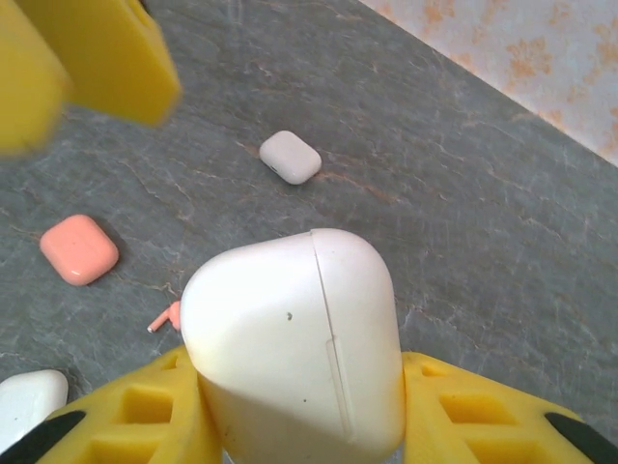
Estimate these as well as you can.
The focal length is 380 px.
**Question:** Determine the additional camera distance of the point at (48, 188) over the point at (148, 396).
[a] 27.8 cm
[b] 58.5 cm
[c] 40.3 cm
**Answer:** [a]

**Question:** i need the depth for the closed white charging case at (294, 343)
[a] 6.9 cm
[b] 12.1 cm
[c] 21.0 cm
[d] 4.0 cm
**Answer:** [a]

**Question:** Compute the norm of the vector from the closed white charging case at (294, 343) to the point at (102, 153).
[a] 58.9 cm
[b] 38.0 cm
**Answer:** [b]

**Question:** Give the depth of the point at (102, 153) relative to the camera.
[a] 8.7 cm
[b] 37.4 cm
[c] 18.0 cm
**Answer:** [b]

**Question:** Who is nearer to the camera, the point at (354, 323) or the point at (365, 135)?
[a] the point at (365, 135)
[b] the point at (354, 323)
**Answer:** [b]

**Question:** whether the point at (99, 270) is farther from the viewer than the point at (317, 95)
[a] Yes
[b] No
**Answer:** [b]

